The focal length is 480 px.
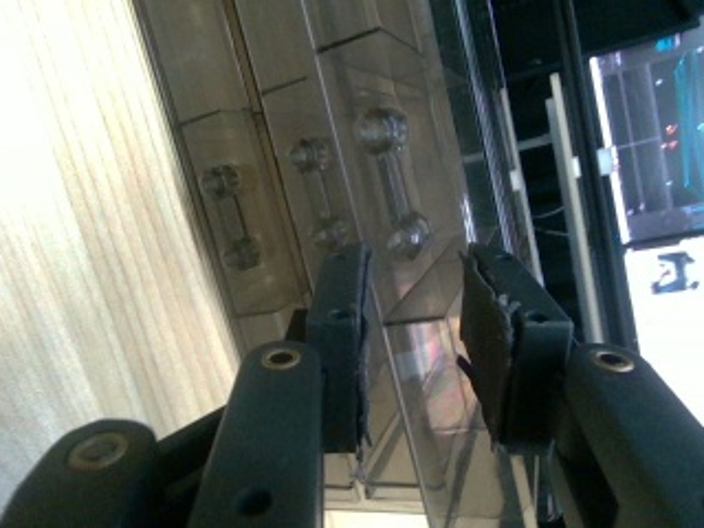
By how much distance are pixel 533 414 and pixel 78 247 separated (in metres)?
0.12

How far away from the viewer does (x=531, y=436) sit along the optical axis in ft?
0.25

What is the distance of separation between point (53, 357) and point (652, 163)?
6.593 feet

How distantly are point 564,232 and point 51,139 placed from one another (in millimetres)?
1928

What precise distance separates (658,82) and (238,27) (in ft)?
6.56

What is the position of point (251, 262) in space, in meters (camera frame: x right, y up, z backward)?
(-0.034, 0.000, -0.165)

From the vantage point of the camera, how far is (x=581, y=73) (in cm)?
133.6

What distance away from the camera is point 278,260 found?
0.17 meters

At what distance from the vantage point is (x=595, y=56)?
5.560 ft

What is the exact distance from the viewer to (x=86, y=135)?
0.460 feet

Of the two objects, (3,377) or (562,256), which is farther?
(562,256)

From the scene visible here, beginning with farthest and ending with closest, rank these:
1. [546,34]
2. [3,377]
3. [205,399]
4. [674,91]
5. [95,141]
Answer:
[674,91], [546,34], [205,399], [95,141], [3,377]

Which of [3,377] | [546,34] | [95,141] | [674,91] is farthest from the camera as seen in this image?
[674,91]

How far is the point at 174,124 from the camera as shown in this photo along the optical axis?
167 mm

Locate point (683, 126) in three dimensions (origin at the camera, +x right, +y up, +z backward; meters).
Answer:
(1.201, 0.499, -1.679)

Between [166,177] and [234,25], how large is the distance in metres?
0.05

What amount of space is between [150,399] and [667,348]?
2.09 meters

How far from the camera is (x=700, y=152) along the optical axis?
1680 millimetres

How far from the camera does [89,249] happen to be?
5.33 inches

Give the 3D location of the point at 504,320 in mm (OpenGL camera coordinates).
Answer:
(25, -9, -77)

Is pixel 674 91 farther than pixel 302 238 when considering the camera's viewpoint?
Yes

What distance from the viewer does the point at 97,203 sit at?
5.51 inches
